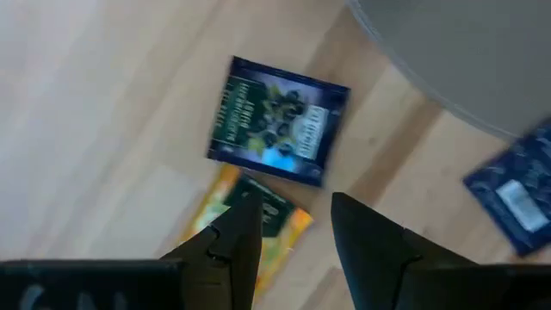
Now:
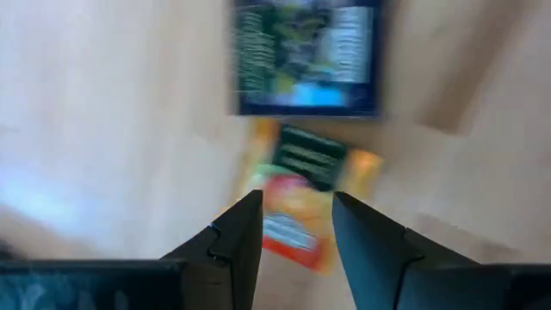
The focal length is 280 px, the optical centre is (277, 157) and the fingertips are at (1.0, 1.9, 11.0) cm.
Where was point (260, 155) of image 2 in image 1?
[220, 195]
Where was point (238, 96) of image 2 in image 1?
[216, 143]
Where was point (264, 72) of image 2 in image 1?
[243, 132]
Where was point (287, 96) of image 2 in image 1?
[255, 155]
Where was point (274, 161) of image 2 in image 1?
[230, 203]
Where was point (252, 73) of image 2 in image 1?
[233, 129]
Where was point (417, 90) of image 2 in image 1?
[348, 176]
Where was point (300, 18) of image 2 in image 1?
[279, 101]
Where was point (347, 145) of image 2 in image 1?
[290, 204]
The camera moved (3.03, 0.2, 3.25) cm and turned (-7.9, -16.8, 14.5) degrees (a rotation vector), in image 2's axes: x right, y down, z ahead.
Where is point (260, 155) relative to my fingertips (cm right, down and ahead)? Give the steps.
Same point in image 1: (220, 195)
Lens distortion: small
Without the rotation = (220, 195) rotated by (7.9, 16.8, -14.5) degrees = (309, 159)
Disparity in x = 309 - 260 = 49 px
Pixels from centre = 309 - 277 = 32 px
Depth = (focal length · move right - pixels from centre · move ahead) / disparity = (280 · 3.03 - 32 · 3.25) / 49 = (848.4 - 104) / 49 = 744.4 / 49 = 15.2 cm
Right of the camera = (x - centre x) · depth / focal length = (260 - 277) · 15.2 / 280 = -0.9 cm
Down from the camera = (y - centre y) · depth / focal length = (155 - 157) · 15.2 / 280 = -0.1 cm
From the fingertips = (right, down, depth) - fingertips = (-0.9, -0.1, 15.2) - (1.0, 1.9, 11.0) = (-1.9, -2.0, 4.2) cm
Between the fingers? no
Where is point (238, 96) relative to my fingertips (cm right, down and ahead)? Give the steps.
Same point in image 1: (216, 143)
Lens distortion: small
Without the rotation = (216, 143) rotated by (7.9, 16.8, -14.5) degrees = (292, 110)
Disparity in x = 292 - 238 = 54 px
Pixels from centre = 292 - 277 = 15 px
Depth = (focal length · move right - pixels from centre · move ahead) / disparity = (280 · 3.03 - 15 · 3.25) / 54 = (848.4 - 48.75) / 54 = 799.65 / 54 = 14.8 cm
Right of the camera = (x - centre x) · depth / focal length = (238 - 277) · 14.8 / 280 = -2.1 cm
Down from the camera = (y - centre y) · depth / focal length = (96 - 157) · 14.8 / 280 = -3.2 cm
From the fingertips = (right, down, depth) - fingertips = (-2.1, -3.2, 14.8) - (1.0, 1.9, 11.0) = (-3.1, -5.1, 3.8) cm
Between the fingers? no
